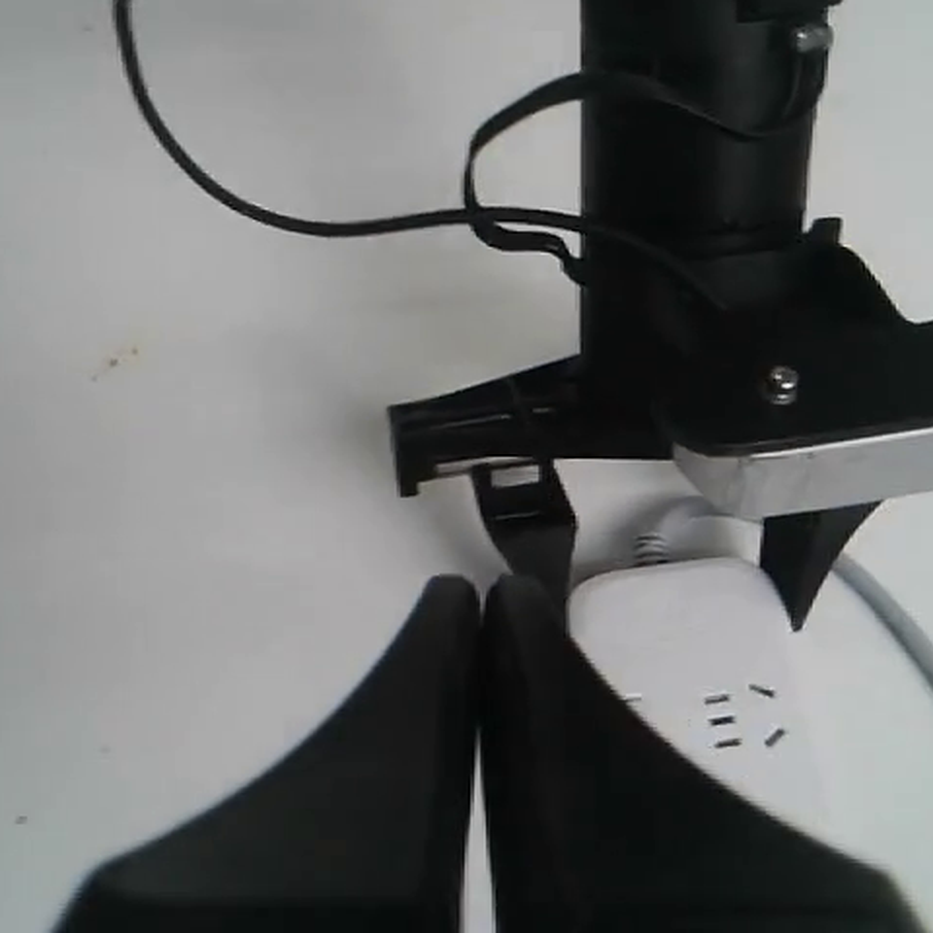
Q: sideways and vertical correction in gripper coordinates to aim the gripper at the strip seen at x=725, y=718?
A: right 7.5 cm, then down 10.5 cm
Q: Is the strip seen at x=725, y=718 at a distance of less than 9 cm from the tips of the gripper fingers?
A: no
